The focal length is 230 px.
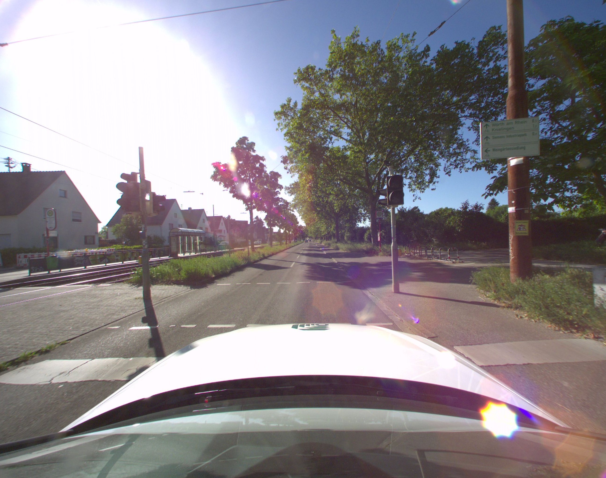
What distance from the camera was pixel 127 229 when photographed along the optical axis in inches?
1558

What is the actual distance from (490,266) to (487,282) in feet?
2.02

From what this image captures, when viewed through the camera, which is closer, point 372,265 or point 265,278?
point 265,278

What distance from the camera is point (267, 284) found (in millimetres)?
7793

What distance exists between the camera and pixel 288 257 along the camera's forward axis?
19941 millimetres

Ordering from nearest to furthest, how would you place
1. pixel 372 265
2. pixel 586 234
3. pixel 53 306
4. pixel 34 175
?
pixel 53 306, pixel 372 265, pixel 586 234, pixel 34 175

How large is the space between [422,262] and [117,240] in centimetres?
4723

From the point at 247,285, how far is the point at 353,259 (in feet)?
28.5

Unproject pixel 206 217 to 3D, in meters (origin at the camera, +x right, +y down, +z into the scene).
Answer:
(-29.85, -5.91, 66.83)

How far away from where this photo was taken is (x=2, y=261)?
18.8 meters

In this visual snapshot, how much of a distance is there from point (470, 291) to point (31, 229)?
129ft

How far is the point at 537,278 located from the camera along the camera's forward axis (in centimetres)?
431

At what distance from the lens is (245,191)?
62.1 feet

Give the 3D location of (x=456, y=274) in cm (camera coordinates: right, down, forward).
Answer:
(502, 122, 764)

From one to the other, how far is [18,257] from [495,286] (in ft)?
104

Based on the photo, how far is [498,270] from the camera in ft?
18.3

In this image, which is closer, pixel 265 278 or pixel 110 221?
pixel 265 278

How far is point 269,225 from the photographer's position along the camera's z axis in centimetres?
2999

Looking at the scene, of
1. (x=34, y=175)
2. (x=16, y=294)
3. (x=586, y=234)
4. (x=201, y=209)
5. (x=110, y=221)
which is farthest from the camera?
(x=201, y=209)

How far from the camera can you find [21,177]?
27.7m

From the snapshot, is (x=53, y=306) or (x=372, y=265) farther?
(x=372, y=265)

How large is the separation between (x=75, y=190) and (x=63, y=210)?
3.23 m

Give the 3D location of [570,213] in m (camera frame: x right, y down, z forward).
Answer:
(17.17, -1.58, 14.78)
